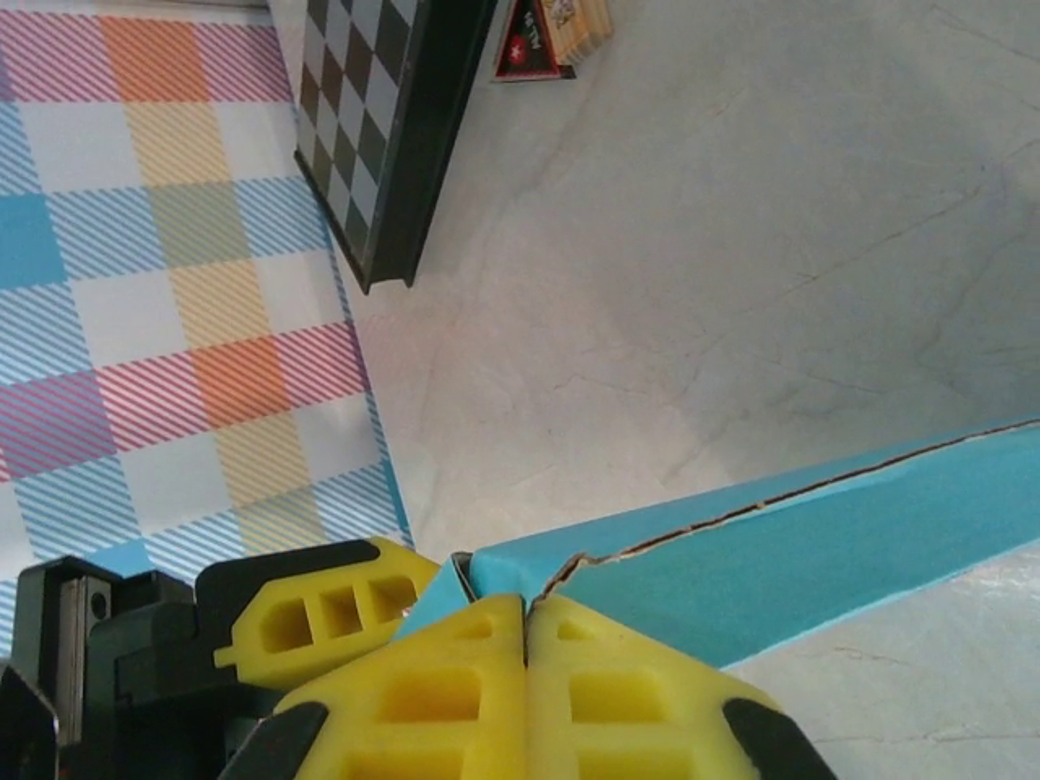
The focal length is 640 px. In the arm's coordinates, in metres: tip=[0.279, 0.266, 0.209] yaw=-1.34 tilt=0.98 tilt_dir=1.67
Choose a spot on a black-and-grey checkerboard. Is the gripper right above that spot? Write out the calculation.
Black-and-grey checkerboard: pixel (387, 64)
Spot straight below the gripper: (633, 580)
Gap right in the image ≈ -0.363 m
Gap up in the image ≈ 0.125 m
Image right, in the arm's axes = (cos(yaw), sin(yaw)) = (cos(-1.34), sin(-1.34)) = (0.229, -0.973)
Image up, in the arm's axes = (-sin(yaw), cos(yaw)) = (0.973, 0.229)
Move = gap right × image right + gap up × image up = -0.363 × (0.229, -0.973) + 0.125 × (0.973, 0.229) = (0.038, 0.382) m
New position = tip + move = (0.279, 0.266) + (0.038, 0.382) = (0.317, 0.648) m
Distance to move = √(0.038² + 0.382²) = 0.384 m
Lined up (within 0.02 m)? 0.384 ≥ 0.02, so no
